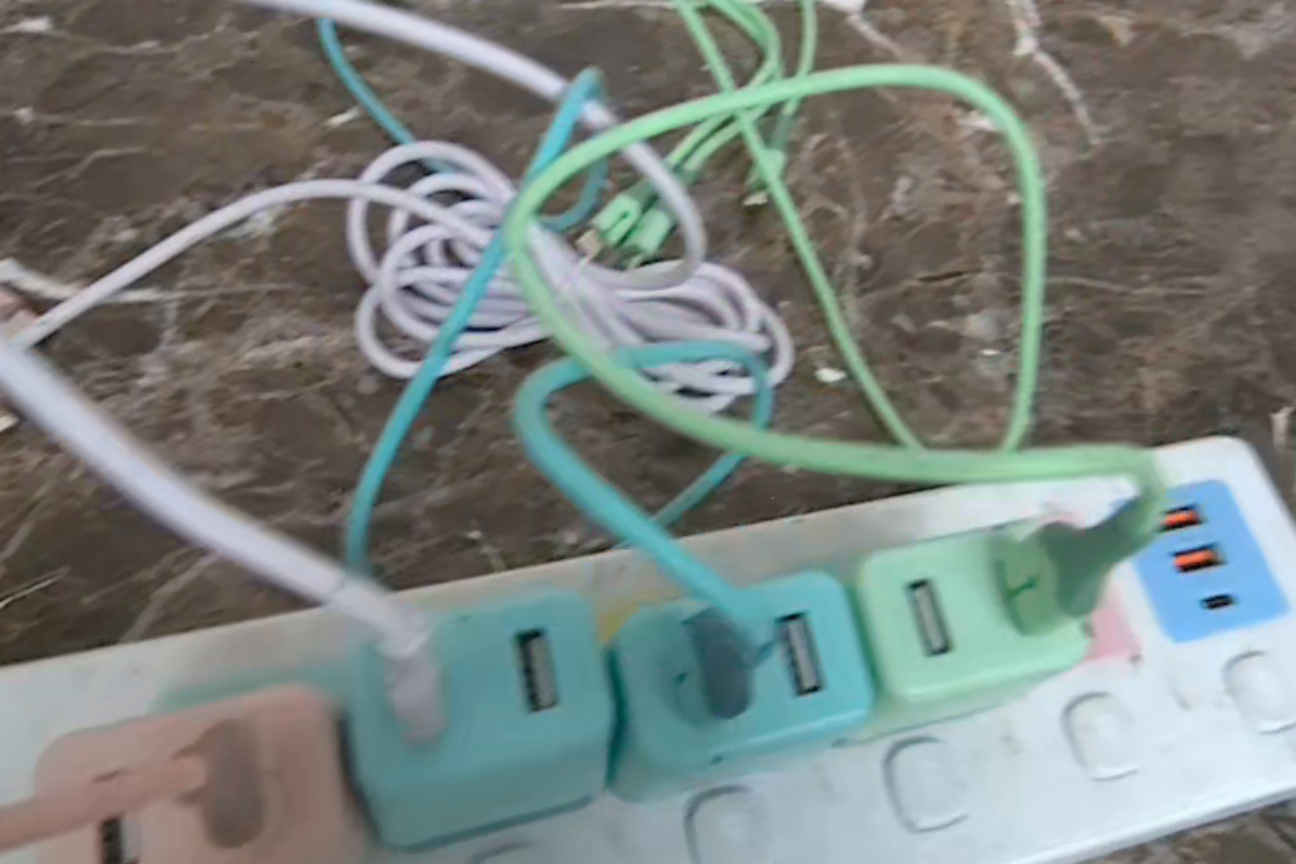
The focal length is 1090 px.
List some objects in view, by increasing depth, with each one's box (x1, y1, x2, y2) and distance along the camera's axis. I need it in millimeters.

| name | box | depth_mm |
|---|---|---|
| teal charger | [345, 590, 616, 849] | 167 |
| green charging cable | [503, 65, 1163, 618] | 172 |
| teal charger | [610, 572, 874, 801] | 178 |
| green charger | [852, 530, 1093, 738] | 187 |

